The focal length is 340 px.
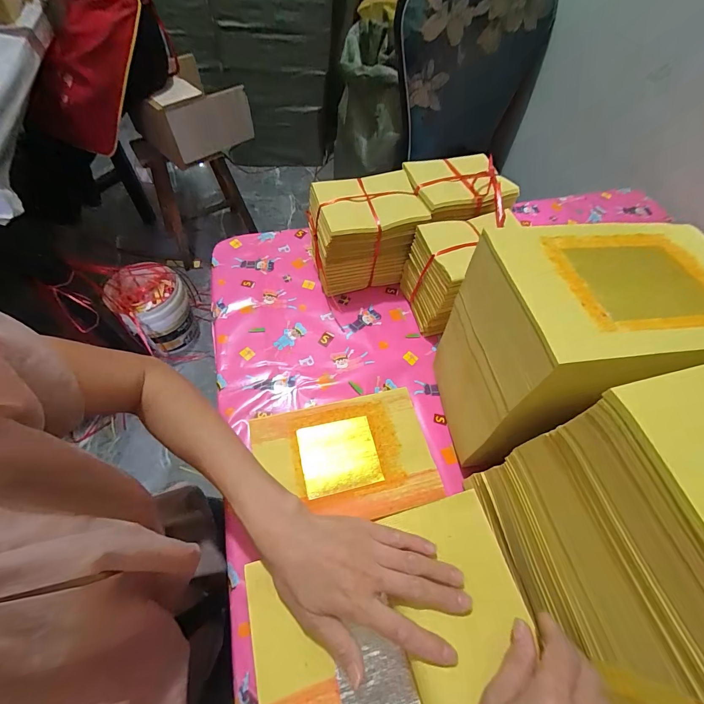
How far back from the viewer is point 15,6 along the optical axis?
957mm

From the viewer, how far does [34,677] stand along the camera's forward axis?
18.7 cm

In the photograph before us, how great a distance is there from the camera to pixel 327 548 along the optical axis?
284 millimetres

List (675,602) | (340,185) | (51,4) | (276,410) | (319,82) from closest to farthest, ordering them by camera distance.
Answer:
(675,602), (276,410), (340,185), (51,4), (319,82)

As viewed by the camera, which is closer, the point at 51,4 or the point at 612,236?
the point at 612,236

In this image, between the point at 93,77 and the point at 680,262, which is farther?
the point at 93,77

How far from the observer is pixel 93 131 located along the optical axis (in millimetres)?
1175

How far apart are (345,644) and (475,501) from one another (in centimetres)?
16.6

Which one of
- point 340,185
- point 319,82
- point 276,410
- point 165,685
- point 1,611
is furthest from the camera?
point 319,82

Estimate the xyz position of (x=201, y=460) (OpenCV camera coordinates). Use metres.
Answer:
(-0.139, 0.100, 0.314)

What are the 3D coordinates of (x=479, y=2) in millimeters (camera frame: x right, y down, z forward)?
(307, -841, 817)

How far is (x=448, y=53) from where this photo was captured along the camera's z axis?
0.91 metres

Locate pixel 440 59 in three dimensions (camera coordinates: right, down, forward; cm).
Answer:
(23.8, -78.6, 91.3)

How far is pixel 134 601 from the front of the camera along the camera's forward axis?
279mm

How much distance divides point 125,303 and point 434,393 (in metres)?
1.21

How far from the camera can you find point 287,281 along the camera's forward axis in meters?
0.61

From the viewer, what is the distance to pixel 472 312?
1.225ft

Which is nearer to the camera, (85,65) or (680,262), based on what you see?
(680,262)

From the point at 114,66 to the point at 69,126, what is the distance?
348 millimetres

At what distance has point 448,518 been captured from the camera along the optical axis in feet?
1.07

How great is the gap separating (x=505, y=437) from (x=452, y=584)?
0.14 metres

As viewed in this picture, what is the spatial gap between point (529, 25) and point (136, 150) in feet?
4.79

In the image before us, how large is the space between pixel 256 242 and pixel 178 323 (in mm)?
782
